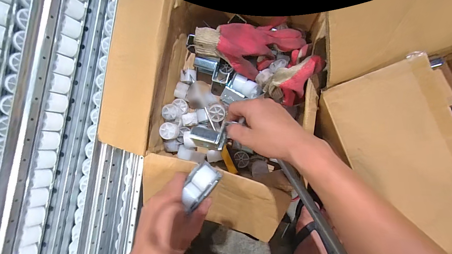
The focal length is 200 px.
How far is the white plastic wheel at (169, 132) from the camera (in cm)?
41.5
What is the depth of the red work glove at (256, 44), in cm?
39.5
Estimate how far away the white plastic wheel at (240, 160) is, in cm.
43.1
